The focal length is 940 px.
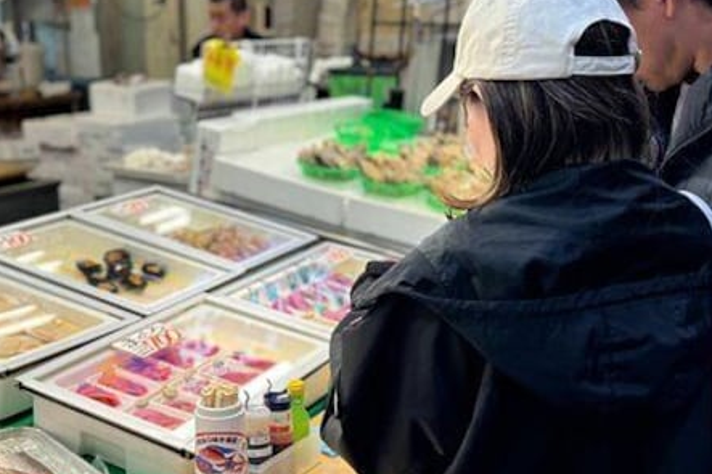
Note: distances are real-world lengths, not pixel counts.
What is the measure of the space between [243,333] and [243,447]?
0.91 metres

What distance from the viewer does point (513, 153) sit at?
4.62ft

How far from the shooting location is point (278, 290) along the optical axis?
3208mm

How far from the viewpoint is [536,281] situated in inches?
51.8

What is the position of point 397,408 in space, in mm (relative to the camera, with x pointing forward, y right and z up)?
(1423, 63, -262)

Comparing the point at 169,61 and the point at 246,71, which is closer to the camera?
the point at 246,71

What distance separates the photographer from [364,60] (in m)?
5.97

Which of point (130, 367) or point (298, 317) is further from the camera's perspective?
point (298, 317)

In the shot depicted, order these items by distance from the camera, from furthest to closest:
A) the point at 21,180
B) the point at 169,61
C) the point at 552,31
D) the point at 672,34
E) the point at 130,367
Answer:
the point at 169,61, the point at 21,180, the point at 130,367, the point at 672,34, the point at 552,31

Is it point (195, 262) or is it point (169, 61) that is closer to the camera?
point (195, 262)

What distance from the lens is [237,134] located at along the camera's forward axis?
404 cm

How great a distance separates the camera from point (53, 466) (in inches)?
85.3

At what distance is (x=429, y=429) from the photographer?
4.56ft

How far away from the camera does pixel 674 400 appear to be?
1394 millimetres

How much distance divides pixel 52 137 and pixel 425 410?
158 inches

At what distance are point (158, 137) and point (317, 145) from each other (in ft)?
4.48

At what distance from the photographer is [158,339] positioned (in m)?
2.70

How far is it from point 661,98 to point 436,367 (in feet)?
4.56

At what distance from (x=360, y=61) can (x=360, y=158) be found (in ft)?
7.25

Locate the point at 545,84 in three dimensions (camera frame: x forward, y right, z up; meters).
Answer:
(1.41, 0.27, 0.22)

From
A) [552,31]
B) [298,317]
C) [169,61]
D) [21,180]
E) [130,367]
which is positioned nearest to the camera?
[552,31]

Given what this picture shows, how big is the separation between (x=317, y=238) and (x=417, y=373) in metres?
2.39

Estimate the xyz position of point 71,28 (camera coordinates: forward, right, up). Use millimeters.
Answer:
(8495, -2562, 1874)
